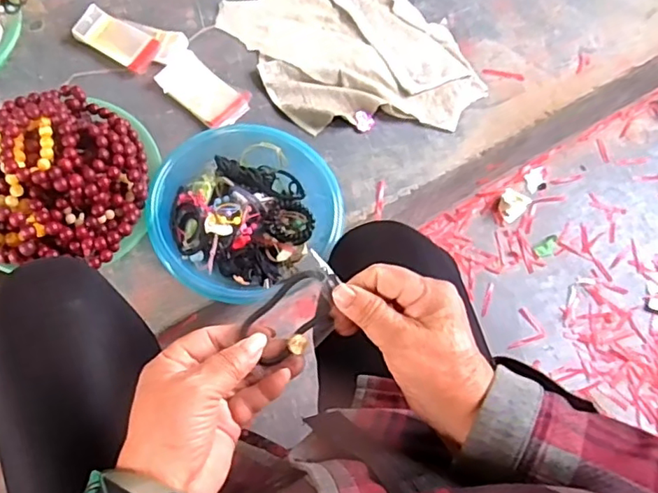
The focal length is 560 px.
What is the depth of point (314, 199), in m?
0.65
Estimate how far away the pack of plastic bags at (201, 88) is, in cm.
78.4
